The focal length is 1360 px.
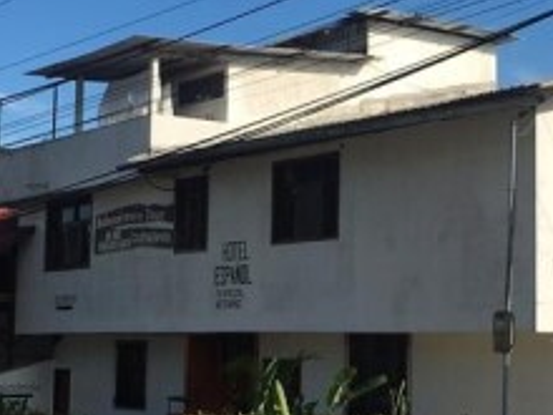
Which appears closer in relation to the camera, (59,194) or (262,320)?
(262,320)

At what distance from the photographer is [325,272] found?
73.7 ft

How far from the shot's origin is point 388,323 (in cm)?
2099

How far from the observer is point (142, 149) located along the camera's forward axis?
27.1 m

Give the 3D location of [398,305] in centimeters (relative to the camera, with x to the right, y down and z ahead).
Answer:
(188, 151, 2084)

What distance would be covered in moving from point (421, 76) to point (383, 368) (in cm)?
1108

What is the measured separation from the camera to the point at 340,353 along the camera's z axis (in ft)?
76.4

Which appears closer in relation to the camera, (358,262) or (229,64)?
(358,262)

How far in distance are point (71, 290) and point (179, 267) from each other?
4.77 meters

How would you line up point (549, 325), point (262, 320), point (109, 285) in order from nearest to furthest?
point (549, 325), point (262, 320), point (109, 285)

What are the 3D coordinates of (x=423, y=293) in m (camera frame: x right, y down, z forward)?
(2.22, 1.29, 20.43)

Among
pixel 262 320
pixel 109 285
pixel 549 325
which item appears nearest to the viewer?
pixel 549 325

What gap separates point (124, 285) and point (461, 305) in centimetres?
1017

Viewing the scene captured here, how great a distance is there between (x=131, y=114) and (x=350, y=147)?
887 cm

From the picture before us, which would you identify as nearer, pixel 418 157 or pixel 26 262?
pixel 418 157

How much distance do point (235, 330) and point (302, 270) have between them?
2.28m

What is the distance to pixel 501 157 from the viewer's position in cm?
1943

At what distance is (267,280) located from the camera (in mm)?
23791

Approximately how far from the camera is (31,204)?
106 ft

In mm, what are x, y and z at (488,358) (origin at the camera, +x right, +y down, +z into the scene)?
(3246, 2305, 20604)

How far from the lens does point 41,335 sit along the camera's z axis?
105 feet

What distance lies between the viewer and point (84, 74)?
102 feet

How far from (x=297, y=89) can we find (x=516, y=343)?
11290mm
